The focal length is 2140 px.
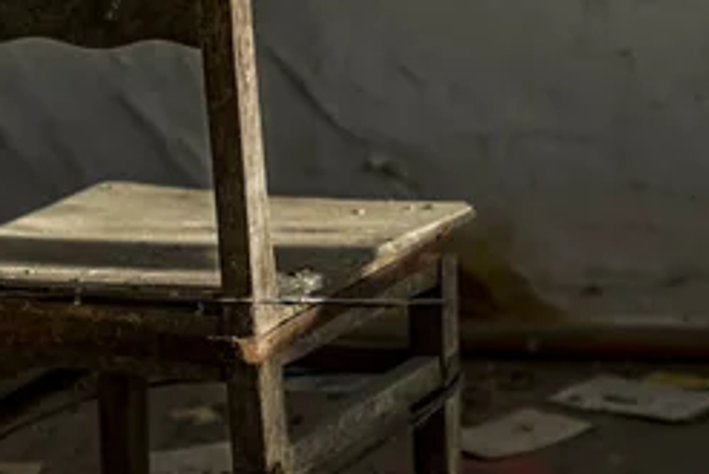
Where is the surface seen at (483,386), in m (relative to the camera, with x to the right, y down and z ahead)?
(0.23, 0.26, 3.76)

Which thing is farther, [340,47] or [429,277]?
[340,47]

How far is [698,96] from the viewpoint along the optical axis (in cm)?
378

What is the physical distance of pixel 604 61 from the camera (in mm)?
3787

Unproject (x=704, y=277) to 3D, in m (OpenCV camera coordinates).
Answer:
(0.64, 0.07, 3.87)

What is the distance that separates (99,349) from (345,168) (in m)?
1.59

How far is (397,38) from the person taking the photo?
12.6 feet

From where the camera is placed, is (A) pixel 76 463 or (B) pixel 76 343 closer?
(B) pixel 76 343

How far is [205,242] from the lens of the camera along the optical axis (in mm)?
2500

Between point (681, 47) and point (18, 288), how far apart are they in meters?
1.73

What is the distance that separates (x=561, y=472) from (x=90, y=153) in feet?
3.77

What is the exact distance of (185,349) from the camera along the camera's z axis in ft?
7.52

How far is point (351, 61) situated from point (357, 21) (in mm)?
74

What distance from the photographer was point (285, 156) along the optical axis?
3906mm

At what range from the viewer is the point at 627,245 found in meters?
3.87

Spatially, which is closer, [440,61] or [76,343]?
[76,343]

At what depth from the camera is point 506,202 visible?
153 inches

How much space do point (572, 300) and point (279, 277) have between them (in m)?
1.63

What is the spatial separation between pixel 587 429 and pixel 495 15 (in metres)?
0.77

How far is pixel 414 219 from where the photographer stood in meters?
2.63

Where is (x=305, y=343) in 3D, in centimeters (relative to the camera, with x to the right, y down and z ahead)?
(-5, 12, 238)
